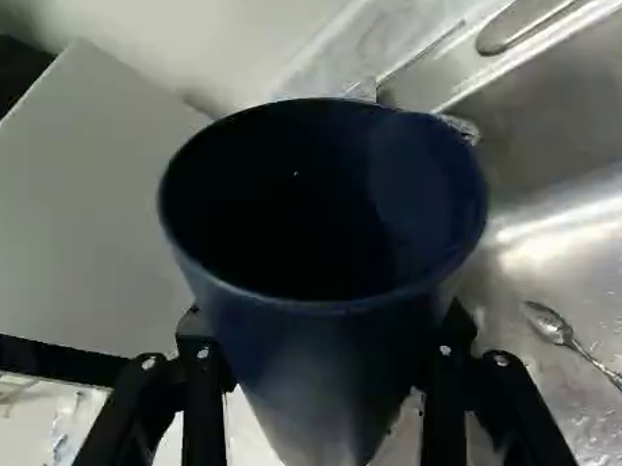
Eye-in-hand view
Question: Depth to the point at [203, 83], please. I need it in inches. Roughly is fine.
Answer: Maybe 20 in.

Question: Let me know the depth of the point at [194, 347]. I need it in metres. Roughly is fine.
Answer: Close to 0.12 m.

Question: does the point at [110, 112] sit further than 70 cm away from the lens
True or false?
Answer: false

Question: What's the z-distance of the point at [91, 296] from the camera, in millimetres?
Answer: Estimated at 336 mm.

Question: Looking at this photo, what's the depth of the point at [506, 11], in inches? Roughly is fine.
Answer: It's roughly 11 in from the lens.

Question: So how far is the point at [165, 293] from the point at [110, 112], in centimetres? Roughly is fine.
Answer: Roughly 23 cm in a straight line.

